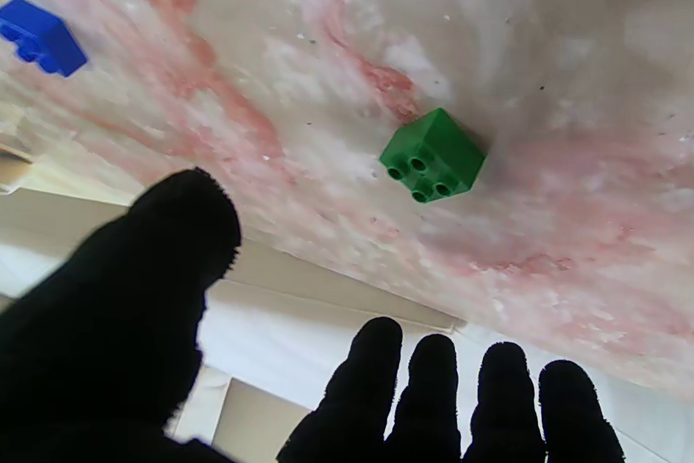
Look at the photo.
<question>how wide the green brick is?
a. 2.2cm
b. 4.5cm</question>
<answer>b.</answer>
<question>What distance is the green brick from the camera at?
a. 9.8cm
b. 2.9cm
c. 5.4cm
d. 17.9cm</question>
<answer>d.</answer>
